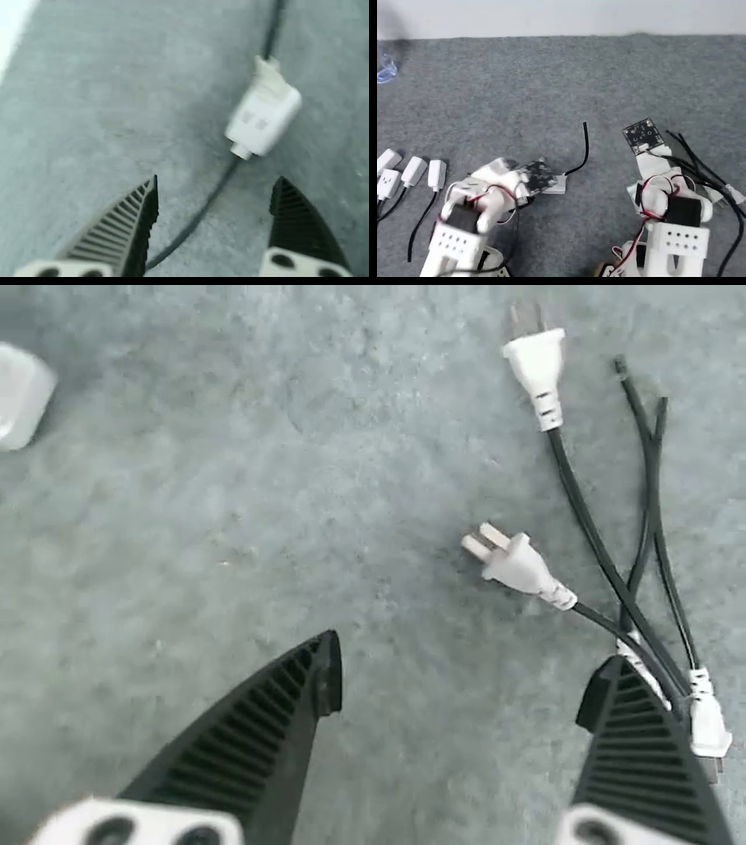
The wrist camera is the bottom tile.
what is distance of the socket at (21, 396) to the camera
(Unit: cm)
approximately 18.3 cm
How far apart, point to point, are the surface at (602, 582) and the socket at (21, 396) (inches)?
approximately 9.7 in
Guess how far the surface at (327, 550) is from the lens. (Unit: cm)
approximately 22.0 cm
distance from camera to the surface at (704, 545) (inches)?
approximately 10.2 in
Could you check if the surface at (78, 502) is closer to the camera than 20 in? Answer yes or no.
yes
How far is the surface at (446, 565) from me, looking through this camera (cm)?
approximately 23.1 cm
